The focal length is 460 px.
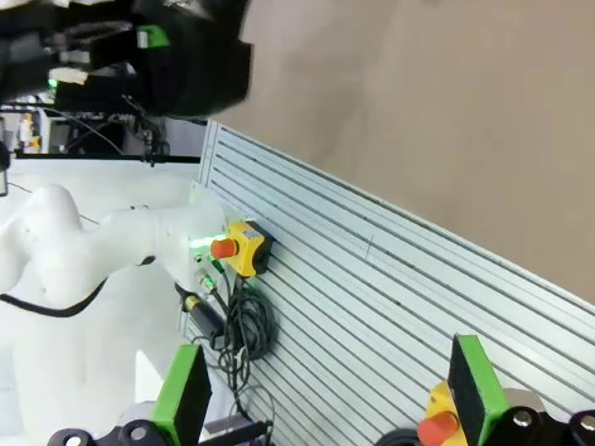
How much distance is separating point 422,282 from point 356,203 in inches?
6.37

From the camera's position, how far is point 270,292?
0.862 m

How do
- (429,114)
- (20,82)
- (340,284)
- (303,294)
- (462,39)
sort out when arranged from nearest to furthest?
(20,82) → (462,39) → (429,114) → (340,284) → (303,294)

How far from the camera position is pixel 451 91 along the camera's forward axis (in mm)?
398

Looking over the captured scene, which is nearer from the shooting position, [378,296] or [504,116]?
[504,116]

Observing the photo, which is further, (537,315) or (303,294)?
(303,294)

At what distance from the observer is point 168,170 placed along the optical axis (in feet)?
3.988

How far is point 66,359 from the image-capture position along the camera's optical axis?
1201 millimetres

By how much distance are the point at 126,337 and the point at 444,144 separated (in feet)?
3.858

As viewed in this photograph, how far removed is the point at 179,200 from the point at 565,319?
3.302 feet

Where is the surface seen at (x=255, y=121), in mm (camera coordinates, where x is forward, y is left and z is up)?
(633, 60, 143)

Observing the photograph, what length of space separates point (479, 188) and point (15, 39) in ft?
1.406

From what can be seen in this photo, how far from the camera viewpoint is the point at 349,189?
69.2cm

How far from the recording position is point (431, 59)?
16.17 inches

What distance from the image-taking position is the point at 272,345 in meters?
0.867

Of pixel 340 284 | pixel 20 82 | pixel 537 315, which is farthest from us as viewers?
pixel 340 284

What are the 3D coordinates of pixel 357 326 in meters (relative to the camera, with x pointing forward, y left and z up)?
(0.698, -0.093, -0.163)

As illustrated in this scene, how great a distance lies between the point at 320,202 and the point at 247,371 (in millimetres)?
387

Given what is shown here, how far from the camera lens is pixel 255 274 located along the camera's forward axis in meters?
0.844

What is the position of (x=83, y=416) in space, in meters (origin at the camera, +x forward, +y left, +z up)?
(1.238, 0.674, -0.602)

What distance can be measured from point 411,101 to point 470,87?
6.7 centimetres

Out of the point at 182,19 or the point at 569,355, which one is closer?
the point at 182,19

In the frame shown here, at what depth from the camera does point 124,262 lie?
0.833 m
